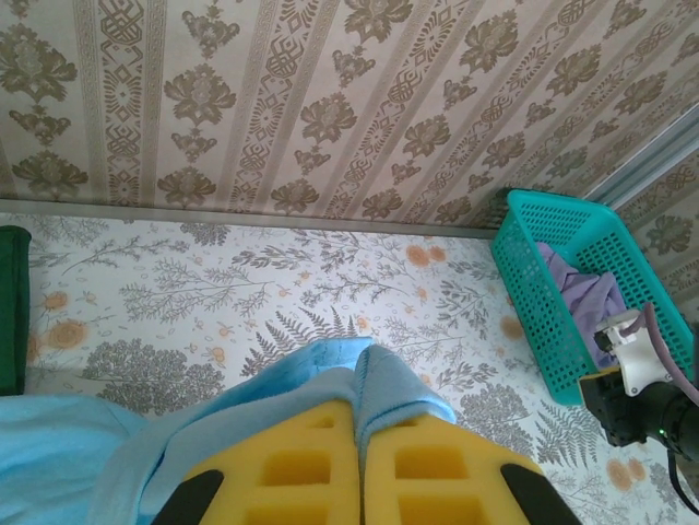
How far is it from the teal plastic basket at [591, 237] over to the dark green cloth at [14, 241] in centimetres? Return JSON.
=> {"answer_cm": 85.3}
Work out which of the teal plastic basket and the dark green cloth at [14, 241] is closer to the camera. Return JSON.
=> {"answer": "dark green cloth"}
